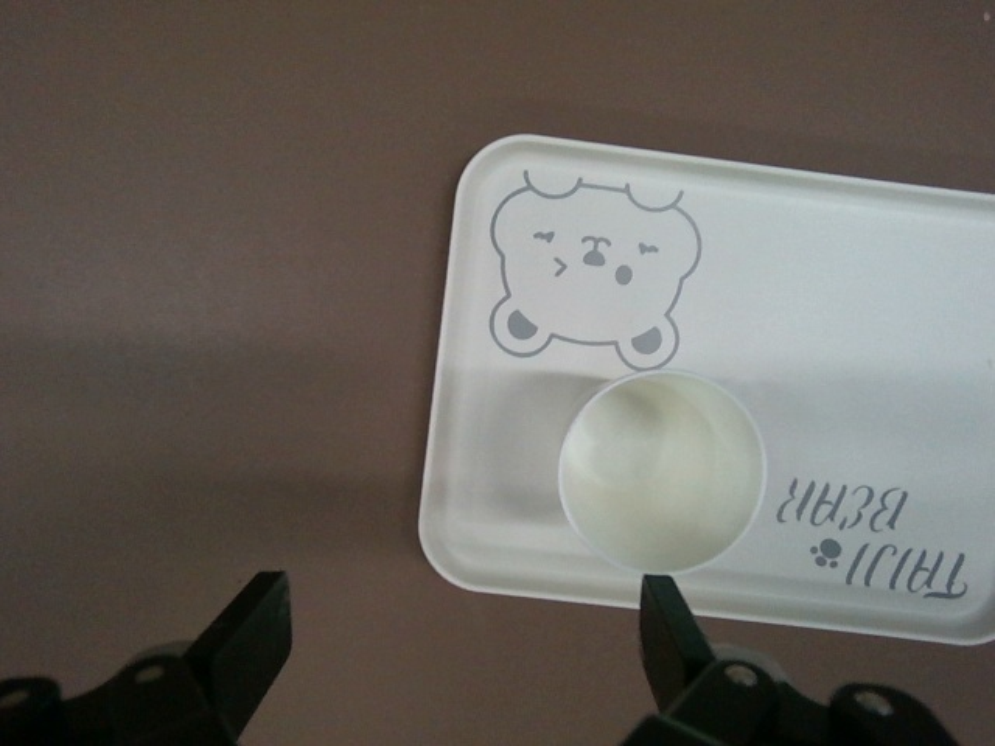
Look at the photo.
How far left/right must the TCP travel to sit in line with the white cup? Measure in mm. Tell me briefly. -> Probably 90 mm right.
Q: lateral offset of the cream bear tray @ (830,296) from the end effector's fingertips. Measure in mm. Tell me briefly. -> 174 mm right or so.
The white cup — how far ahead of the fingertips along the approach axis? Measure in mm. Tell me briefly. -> 141 mm ahead.
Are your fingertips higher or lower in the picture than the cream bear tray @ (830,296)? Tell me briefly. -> The fingertips are lower in the picture.
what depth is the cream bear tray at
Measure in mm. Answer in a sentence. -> It's 299 mm away.
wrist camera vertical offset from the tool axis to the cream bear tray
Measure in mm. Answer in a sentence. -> It's 92 mm up.
